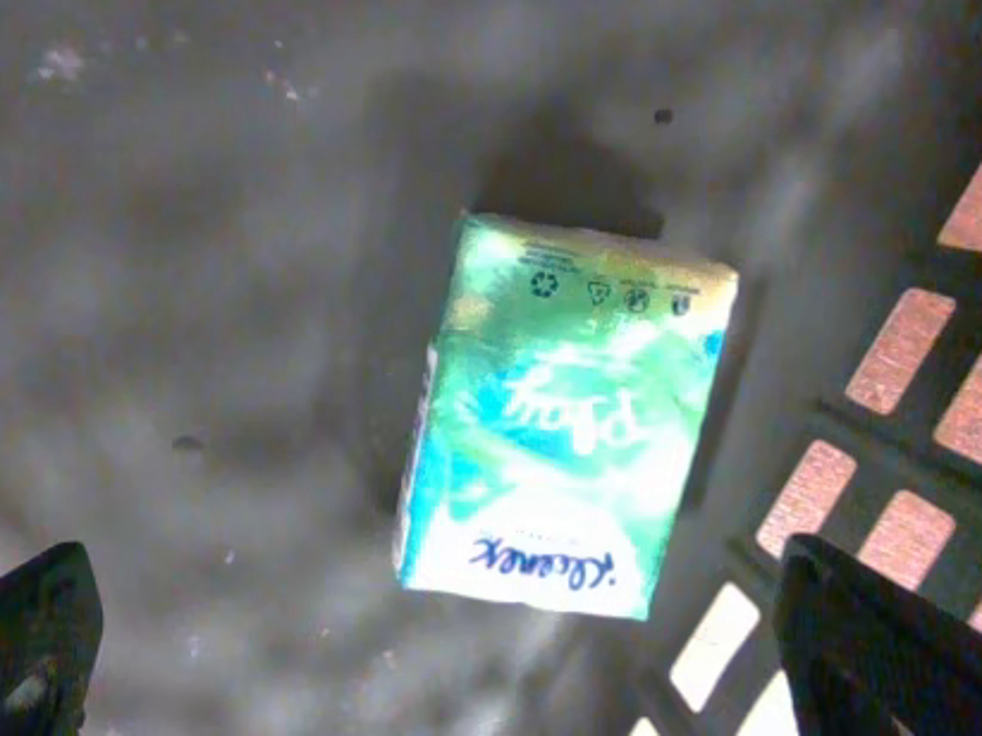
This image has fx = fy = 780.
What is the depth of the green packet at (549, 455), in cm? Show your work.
Physical size ≈ 7.3 cm
Endpoints: (514, 601), (604, 235)
Apparent size = √((604 − 514)² + (601 − 235)²) = 377 px
Distance = focal length × physical size ÷ apparent size = 780 × 7.3 ÷ 377 = 15.1 cm
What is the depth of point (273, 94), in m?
0.154
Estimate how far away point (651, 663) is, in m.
0.173
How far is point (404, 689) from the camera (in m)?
0.184
